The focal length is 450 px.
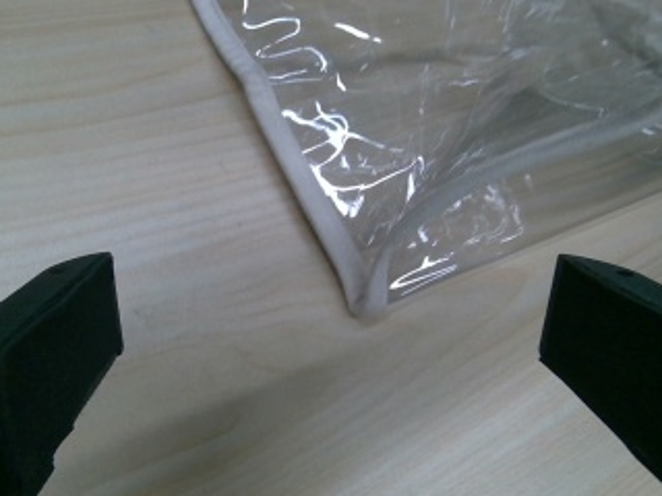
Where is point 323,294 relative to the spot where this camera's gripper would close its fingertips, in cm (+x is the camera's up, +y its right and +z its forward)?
(-0.9, -0.2, 4.9)

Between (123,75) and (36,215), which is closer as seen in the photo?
(36,215)

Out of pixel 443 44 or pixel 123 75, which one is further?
pixel 443 44

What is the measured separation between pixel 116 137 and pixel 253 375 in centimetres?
10.3

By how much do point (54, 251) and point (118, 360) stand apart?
4.3 centimetres

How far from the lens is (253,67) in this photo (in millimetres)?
198

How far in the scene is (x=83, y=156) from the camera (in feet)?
0.52

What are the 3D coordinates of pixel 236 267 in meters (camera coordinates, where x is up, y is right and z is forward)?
(-0.007, -0.034, 0.157)

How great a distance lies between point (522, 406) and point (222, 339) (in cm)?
11.0

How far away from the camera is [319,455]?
140mm

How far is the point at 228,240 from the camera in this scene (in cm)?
16.0

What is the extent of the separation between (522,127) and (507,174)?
34 mm

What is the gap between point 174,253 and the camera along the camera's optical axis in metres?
0.15

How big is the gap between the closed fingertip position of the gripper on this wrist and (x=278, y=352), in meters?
0.05

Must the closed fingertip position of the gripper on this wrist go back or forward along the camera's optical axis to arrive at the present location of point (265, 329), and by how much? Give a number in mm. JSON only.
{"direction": "forward", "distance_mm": 37}

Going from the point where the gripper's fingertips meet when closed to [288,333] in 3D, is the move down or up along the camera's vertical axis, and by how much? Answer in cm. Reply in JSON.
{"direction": "down", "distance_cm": 2.2}

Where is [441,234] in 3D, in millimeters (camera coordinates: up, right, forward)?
(5, 45, 189)

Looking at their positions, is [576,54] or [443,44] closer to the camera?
[443,44]

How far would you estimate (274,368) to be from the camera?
0.15 m

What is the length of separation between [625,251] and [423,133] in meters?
0.11

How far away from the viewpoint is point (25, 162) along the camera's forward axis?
0.15m

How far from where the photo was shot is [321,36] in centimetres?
22.0

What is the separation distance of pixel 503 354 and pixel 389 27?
169 millimetres

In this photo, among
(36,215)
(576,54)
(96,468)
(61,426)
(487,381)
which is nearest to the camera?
(61,426)

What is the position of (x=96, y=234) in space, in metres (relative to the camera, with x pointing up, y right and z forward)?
(0.005, -0.080, 0.147)

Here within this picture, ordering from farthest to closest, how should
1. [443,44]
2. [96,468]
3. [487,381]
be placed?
[443,44] → [487,381] → [96,468]

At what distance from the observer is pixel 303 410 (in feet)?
0.47
